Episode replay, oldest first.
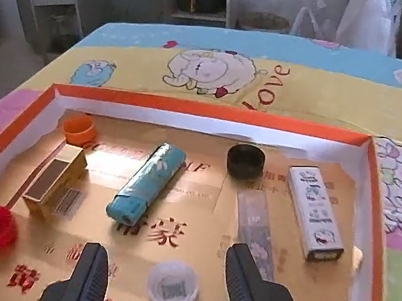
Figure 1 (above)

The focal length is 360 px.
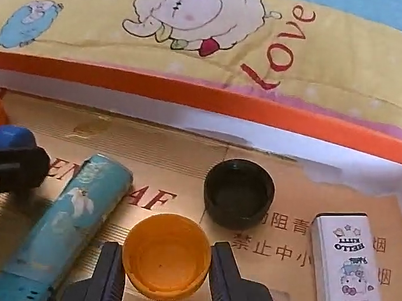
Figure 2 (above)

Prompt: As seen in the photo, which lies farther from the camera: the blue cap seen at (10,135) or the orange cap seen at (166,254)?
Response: blue cap

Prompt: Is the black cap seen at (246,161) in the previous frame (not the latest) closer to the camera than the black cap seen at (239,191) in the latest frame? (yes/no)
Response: No.

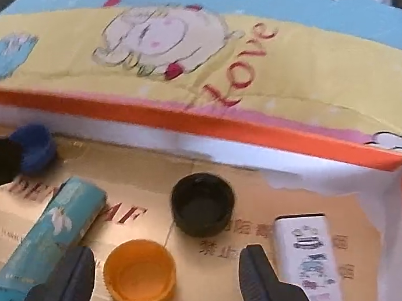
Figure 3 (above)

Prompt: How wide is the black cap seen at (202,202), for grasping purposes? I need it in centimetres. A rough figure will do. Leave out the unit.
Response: 3

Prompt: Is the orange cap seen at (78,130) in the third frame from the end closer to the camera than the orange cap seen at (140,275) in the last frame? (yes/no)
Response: No.

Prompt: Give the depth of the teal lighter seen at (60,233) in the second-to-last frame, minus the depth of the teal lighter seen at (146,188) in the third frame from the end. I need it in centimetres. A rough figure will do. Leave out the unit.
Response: -11

